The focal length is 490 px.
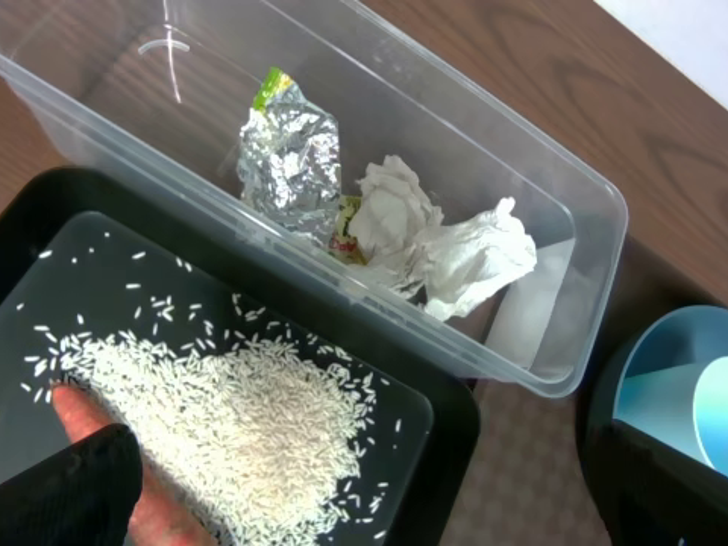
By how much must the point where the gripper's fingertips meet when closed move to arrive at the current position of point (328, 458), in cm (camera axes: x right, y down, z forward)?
(-1.9, 7.4, 18.9)

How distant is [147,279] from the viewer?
27.5 centimetres

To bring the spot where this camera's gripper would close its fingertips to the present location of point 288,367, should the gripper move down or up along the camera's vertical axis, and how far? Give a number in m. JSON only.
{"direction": "down", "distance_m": 0.022}

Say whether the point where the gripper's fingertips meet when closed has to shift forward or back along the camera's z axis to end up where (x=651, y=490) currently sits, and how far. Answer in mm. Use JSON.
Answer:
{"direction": "back", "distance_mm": 19}

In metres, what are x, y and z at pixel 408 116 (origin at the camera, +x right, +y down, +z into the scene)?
(0.027, -0.094, 0.295)

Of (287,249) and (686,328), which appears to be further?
(686,328)

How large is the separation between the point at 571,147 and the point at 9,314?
411mm

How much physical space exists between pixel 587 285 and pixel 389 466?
0.515 feet

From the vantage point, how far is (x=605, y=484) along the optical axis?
9.0 cm

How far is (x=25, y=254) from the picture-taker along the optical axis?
25.2 cm

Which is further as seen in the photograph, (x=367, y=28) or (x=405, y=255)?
(x=405, y=255)

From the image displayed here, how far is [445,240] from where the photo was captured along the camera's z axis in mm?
285

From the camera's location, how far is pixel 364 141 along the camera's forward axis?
0.325m

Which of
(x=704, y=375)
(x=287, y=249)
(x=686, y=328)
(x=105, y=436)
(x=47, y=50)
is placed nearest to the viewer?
(x=105, y=436)

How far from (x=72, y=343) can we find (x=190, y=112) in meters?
0.155

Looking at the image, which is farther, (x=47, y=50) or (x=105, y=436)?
(x=47, y=50)

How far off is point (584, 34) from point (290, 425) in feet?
1.405

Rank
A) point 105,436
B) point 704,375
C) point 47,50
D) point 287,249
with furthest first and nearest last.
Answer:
point 704,375 → point 47,50 → point 287,249 → point 105,436

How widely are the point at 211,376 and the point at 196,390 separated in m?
0.011

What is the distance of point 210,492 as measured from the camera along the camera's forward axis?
0.259 meters

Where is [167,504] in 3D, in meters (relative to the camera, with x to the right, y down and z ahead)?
(-0.097, 0.114, 0.239)

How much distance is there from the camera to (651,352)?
0.366 m

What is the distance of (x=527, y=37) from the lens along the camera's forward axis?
0.427 m

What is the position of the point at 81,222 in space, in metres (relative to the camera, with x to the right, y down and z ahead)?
(-0.157, -0.028, 0.270)

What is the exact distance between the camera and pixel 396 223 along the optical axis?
303 millimetres

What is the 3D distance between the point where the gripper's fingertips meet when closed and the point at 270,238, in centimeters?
13.4

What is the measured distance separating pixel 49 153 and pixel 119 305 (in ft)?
0.321
